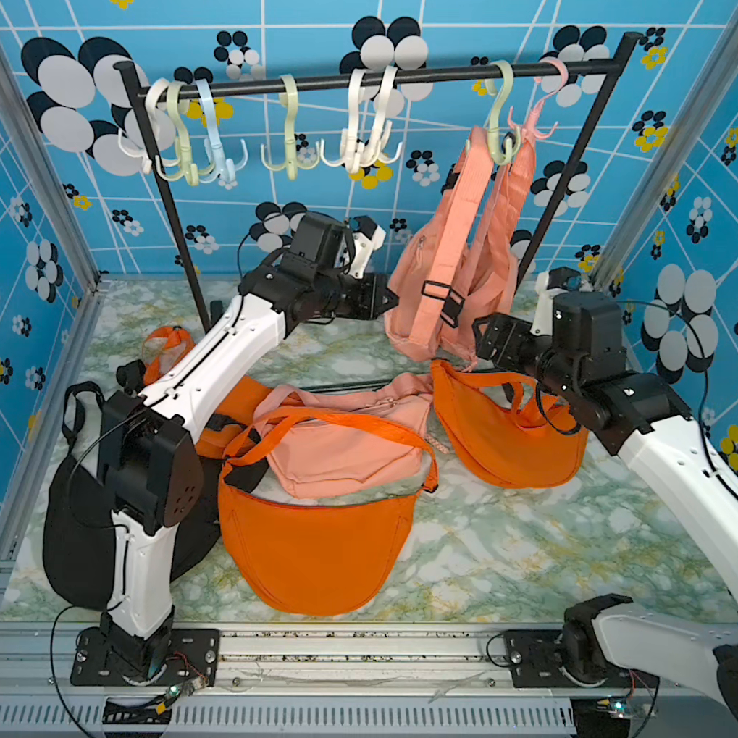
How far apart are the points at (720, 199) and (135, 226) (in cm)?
111.4
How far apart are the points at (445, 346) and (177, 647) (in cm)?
66.0
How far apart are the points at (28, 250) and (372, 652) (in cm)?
92.0
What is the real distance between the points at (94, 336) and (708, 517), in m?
1.066
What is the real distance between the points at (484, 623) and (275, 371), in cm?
55.3
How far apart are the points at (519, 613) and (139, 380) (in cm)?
75.3
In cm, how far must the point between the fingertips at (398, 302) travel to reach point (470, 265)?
15.3
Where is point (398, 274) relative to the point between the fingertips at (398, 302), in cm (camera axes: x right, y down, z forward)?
2.4, -5.8, 14.6
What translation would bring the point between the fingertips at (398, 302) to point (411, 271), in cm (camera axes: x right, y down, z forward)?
4.8, -6.3, 15.8
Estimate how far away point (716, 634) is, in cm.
51.0
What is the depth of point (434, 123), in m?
0.980
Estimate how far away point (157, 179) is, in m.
0.721
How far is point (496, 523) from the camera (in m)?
0.877
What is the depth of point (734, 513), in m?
0.445
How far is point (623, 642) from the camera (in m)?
0.603
